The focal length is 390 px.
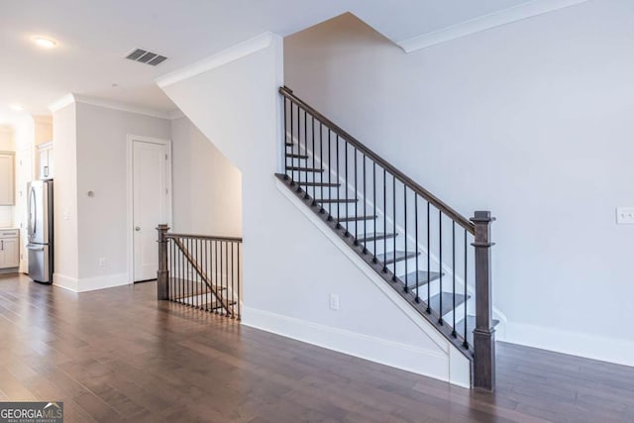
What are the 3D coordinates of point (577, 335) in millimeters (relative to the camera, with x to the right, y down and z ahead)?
(2022, 963, 3062)

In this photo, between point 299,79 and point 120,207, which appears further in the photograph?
point 120,207

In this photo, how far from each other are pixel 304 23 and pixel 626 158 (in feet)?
8.92

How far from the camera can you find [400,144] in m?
3.90

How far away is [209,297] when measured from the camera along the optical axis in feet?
18.6

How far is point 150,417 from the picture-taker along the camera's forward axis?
7.16ft

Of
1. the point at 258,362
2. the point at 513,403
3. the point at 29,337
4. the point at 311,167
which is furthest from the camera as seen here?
the point at 311,167

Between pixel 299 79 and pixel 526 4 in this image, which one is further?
pixel 299 79

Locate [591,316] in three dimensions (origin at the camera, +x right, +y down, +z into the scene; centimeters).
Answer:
(210, 80, 301)

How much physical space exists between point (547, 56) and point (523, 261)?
1.64m

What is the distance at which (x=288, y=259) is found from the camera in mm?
3598

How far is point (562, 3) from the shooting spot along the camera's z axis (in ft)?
9.84

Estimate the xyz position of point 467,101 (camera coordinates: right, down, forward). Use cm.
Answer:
(133, -98, 350)

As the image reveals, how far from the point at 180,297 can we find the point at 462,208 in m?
3.57

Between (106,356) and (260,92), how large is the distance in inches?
104

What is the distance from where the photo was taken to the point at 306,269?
11.4 ft

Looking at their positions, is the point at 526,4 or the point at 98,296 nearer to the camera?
the point at 526,4

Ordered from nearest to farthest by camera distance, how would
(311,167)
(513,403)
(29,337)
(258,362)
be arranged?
(513,403) < (258,362) < (29,337) < (311,167)

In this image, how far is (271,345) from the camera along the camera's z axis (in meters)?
3.34

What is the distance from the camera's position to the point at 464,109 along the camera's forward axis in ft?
11.5

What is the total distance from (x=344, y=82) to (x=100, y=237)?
4107 mm

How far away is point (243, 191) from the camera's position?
400 cm

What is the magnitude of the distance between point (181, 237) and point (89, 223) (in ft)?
6.03
